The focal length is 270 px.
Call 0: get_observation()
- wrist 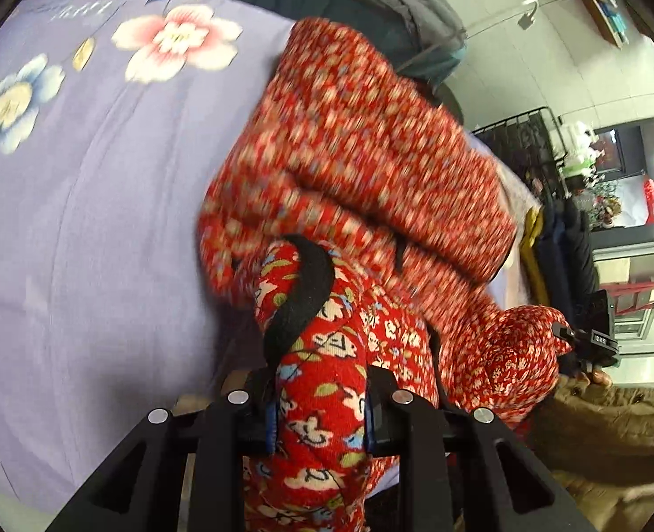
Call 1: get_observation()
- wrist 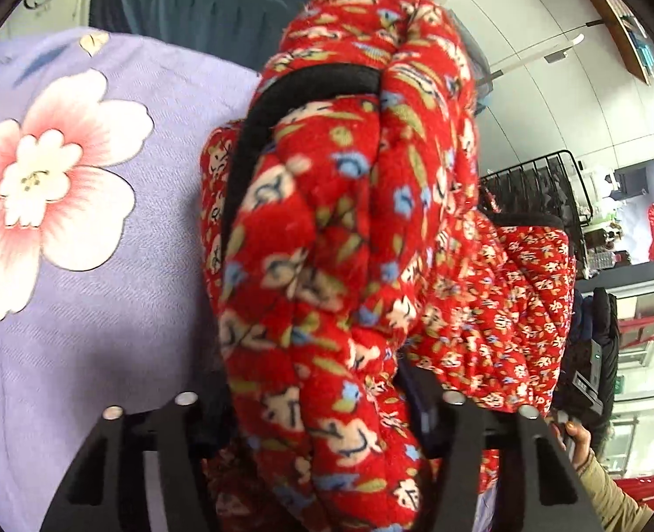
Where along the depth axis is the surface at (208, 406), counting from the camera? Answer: 6.6 centimetres
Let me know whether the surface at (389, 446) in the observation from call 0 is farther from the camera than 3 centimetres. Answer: yes
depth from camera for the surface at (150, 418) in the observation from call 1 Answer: 5.8 centimetres
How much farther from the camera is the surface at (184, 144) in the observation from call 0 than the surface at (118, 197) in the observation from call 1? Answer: 7.2 centimetres
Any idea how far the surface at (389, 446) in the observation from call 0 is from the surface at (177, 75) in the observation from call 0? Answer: 29.9 centimetres
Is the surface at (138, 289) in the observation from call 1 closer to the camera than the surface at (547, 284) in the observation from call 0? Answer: yes
